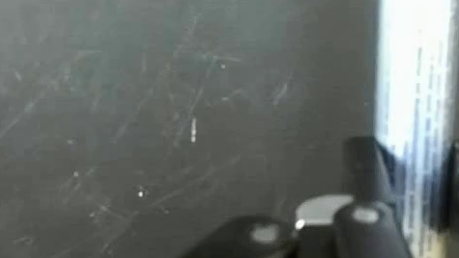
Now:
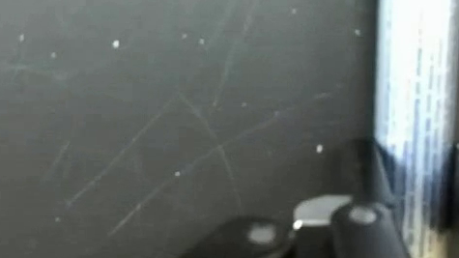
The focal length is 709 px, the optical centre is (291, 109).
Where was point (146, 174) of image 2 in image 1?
hidden
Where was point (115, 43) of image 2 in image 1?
out of view
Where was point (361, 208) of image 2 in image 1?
on the gripper
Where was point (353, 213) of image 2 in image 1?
on the gripper
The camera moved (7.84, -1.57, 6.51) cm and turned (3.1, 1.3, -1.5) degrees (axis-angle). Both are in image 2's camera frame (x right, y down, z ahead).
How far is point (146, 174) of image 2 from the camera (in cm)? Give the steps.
Same point in image 1: hidden, so can't triangulate
Estimated depth ≈ 17.7 cm
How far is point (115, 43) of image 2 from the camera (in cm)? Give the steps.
Same point in image 1: out of view, so can't triangulate
Estimated depth ≈ 16.9 cm
